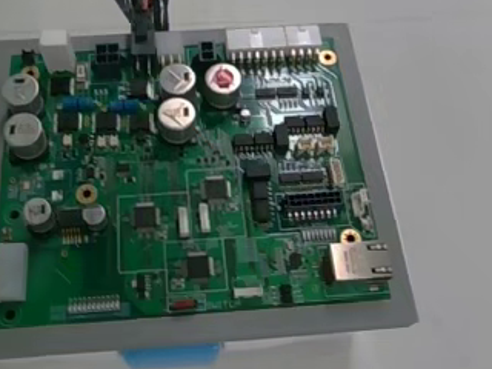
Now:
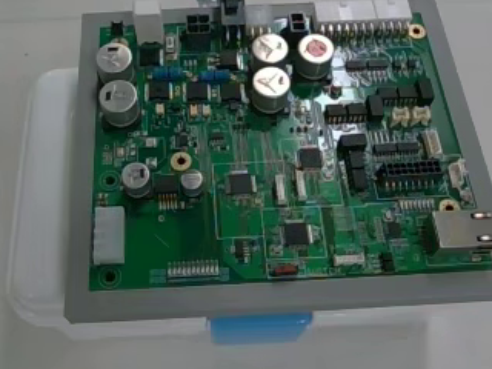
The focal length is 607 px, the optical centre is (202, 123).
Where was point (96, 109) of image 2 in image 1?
[3, 141]
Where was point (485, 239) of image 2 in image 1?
[380, 270]
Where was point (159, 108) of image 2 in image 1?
[66, 139]
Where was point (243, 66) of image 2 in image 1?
[154, 96]
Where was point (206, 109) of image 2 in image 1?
[114, 140]
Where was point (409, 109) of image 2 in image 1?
[315, 139]
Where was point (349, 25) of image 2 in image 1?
[260, 52]
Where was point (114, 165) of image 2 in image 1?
[20, 198]
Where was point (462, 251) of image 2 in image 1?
[359, 282]
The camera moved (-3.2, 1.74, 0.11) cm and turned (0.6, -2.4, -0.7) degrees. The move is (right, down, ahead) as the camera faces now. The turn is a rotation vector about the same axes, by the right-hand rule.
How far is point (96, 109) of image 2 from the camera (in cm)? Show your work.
In image 1: (3, 141)
Lens distortion: small
Without the rotation = (3, 141) rotated by (-0.6, 2.4, 0.7) degrees = (30, 145)
Parallax in x = 30 - 96 = -66 px
Pixels from centre = 30 - 202 = -172 px
Depth = (focal length * move right - pixels from centre * move ahead) / parallax = (607 * (-3.2) - (-172) * 0.11) / (-66) = (-1942.4 - (-18.92)) / (-66) = -1923.48 / (-66) = 29.1 cm
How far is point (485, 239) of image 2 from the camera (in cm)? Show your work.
In image 1: (380, 270)
Lens distortion: small
Without the rotation = (380, 270) rotated by (-0.6, 2.4, 0.7) degrees = (407, 281)
Parallax in x = 407 - 485 = -78 px
Pixels from centre = 407 - 202 = 205 px
Depth = (focal length * move right - pixels from centre * move ahead) / parallax = (607 * (-3.2) - 205 * 0.11) / (-78) = (-1942.4 - 22.55) / (-78) = -1964.95 / (-78) = 25.2 cm
